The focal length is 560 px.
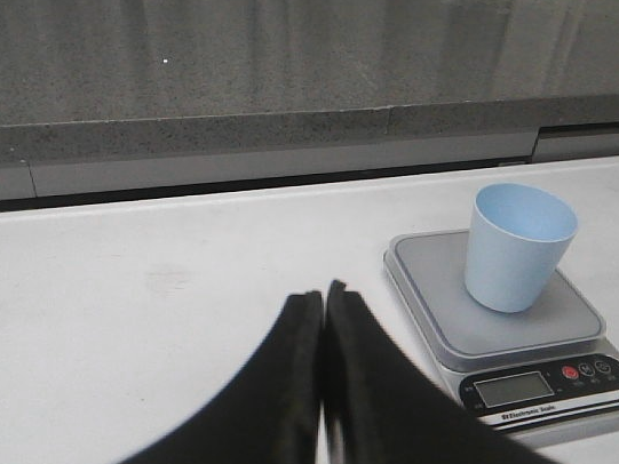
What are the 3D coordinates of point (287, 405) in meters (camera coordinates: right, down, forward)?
(-0.003, 0.023, 0.076)

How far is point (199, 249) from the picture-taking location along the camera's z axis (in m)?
0.545

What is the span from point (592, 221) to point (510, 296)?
258 mm

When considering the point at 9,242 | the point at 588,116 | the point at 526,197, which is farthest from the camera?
the point at 588,116

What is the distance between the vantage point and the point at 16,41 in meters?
0.690

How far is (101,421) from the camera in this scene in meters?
0.394

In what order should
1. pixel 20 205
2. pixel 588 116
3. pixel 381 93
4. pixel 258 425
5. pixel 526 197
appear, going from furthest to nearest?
1. pixel 588 116
2. pixel 381 93
3. pixel 20 205
4. pixel 526 197
5. pixel 258 425

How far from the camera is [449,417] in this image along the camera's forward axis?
72mm

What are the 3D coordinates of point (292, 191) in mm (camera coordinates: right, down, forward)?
(-20, -46, 637)

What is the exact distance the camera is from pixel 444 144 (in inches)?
26.46

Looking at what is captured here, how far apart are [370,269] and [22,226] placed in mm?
340

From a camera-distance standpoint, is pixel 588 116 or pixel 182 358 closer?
pixel 182 358

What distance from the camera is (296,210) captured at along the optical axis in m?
0.607

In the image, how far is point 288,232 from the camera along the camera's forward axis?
0.575 m

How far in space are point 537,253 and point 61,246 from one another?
0.418m

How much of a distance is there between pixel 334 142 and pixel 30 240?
0.320m

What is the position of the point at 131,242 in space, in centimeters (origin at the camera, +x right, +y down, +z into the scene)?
(-17.1, 1.0, 54.6)

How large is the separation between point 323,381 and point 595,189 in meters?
0.680

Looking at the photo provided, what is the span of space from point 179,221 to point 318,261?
15.2 cm

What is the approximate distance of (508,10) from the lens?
0.980 m

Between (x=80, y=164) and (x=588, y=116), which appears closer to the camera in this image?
(x=80, y=164)

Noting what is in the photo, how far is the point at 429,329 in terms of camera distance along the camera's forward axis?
1.432ft
